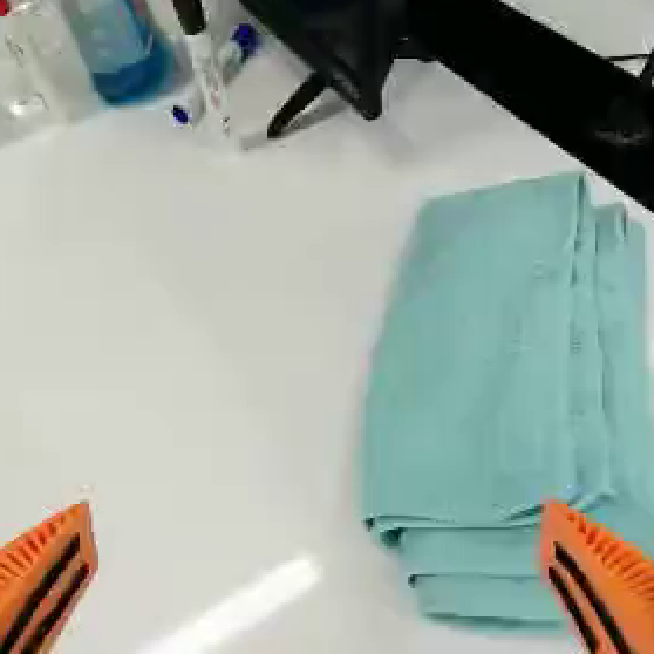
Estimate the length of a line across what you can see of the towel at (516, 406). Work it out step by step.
Real size ≈ 13.9 cm
Edges: (362, 426), (653, 390)
Size in the image = sqrt((653 - 362)^2 + (426 - 390)^2) = 293 px
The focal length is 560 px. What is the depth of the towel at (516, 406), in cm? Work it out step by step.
Depth = focal length * real size / size in the image = 560 * 13.9 / 293 = 26.6 cm
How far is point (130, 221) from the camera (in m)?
0.417
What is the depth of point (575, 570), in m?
0.155
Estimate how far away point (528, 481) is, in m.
0.253
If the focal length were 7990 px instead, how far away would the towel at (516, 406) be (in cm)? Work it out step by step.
Depth = focal length * real size / size in the image = 7990 * 13.9 / 293 = 379.0 cm
